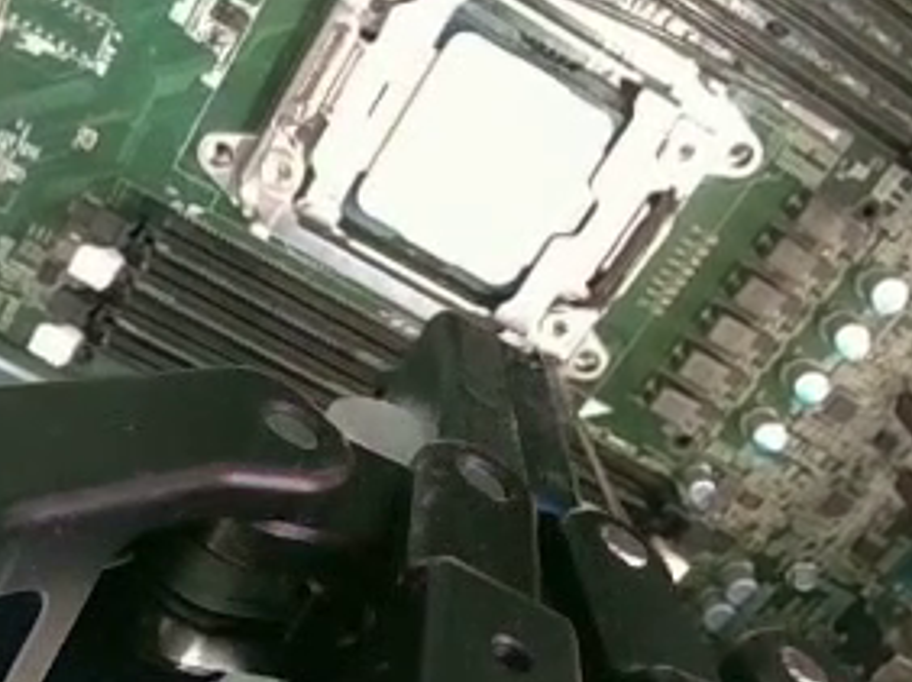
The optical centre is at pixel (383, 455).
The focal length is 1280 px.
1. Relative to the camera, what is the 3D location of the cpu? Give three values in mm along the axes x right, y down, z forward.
(21, -59, 265)
